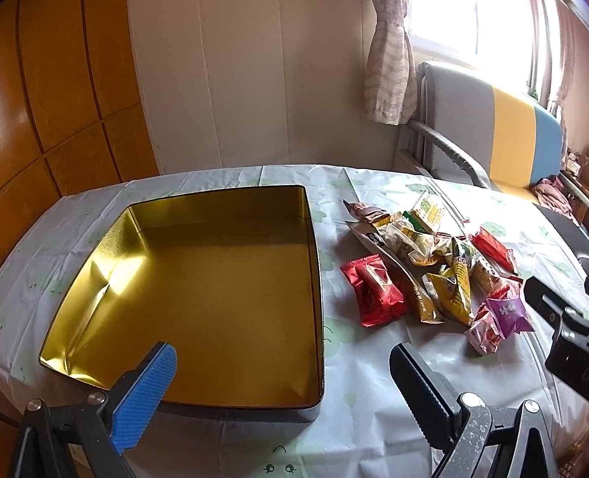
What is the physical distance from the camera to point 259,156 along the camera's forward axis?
4.580ft

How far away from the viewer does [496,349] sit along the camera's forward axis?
0.591ft

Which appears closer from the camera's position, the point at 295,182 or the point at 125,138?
the point at 295,182

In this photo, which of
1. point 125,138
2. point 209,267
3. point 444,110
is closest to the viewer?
point 209,267

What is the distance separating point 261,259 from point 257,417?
186 mm

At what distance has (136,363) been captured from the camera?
194 millimetres

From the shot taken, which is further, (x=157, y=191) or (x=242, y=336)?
(x=157, y=191)

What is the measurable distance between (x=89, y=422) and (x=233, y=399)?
156 mm

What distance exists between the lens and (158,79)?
1066mm

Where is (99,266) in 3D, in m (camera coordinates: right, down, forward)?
(-0.257, 0.028, 0.266)

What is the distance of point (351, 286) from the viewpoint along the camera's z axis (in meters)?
0.272

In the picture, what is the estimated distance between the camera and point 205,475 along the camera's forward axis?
120 millimetres

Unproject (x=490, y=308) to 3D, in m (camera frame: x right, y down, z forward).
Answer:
(0.219, 0.068, 0.215)

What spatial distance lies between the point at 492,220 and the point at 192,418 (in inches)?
22.33

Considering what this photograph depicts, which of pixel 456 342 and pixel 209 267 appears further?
pixel 209 267

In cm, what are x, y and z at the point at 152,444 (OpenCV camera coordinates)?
(-11.7, 16.6, 13.5)

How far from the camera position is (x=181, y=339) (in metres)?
0.220

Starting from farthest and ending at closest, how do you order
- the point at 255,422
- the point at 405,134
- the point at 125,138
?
the point at 405,134, the point at 125,138, the point at 255,422

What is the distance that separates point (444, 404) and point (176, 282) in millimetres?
291

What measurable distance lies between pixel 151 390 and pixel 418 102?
1.369 metres

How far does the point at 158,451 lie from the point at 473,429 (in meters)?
0.219

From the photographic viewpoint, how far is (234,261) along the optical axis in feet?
1.000

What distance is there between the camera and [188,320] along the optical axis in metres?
0.238
